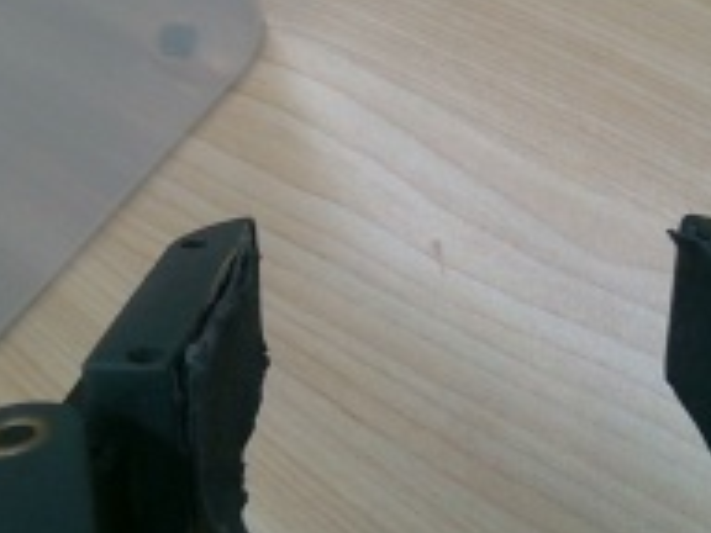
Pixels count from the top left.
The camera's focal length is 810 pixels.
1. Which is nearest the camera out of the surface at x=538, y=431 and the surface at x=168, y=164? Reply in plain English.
Looks like the surface at x=538, y=431.
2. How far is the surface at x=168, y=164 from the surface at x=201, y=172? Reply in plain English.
Best guess: 1.0 cm.
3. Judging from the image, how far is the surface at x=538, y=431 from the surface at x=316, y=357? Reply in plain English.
approx 5.5 cm
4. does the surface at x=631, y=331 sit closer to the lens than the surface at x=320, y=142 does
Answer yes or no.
yes
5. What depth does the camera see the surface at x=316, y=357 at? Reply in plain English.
Maybe 19.9 cm.
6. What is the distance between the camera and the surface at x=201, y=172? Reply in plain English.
The camera is 22.6 cm from the surface at x=201, y=172.
